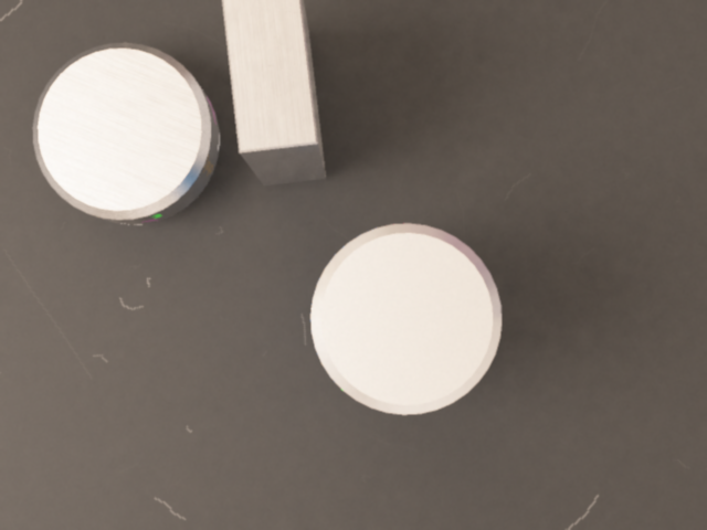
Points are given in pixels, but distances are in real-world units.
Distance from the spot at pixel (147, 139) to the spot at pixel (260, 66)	89 millimeters
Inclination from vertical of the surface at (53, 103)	90 degrees
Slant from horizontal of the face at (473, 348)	0 degrees
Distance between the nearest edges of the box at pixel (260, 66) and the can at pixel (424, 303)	41 millimeters
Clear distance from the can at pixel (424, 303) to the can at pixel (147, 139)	78 millimeters
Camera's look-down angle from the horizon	87 degrees
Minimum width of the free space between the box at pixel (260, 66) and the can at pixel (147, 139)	19 millimeters
